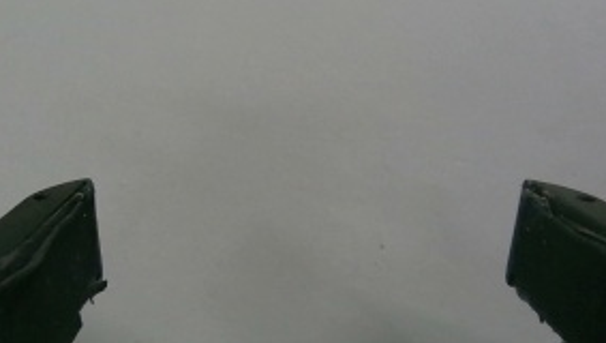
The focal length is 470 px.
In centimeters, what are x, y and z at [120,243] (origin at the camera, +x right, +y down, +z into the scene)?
(-5.4, 2.1, 13.3)

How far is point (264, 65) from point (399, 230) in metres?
0.081

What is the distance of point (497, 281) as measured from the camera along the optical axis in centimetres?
13.7

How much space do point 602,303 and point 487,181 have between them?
0.278 feet

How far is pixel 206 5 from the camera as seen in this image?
0.197 metres

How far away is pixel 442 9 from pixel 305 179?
0.356ft

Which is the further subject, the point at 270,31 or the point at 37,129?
the point at 270,31

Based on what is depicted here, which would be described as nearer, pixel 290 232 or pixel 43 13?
pixel 290 232

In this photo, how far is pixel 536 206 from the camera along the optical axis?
3.48 inches

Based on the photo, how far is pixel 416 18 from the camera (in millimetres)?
202

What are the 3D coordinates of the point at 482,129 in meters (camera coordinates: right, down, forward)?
(0.063, -0.015, 0.169)

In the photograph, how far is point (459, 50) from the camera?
192mm

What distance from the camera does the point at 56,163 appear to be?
14.7 cm

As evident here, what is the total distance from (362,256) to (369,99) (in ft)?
0.205

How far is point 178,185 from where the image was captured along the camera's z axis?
0.478 feet

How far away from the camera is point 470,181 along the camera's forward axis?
0.156m

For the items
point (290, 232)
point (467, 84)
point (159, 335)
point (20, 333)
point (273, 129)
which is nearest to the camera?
point (20, 333)

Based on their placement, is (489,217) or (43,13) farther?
(43,13)

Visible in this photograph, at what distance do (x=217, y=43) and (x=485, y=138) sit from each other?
106 millimetres

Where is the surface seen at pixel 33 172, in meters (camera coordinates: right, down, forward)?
(-0.088, 0.000, 0.145)

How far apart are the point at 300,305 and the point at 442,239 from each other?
0.048m

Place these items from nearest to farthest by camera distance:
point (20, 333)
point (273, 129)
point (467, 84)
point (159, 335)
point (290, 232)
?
point (20, 333)
point (159, 335)
point (290, 232)
point (273, 129)
point (467, 84)

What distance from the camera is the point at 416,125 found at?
0.168 metres
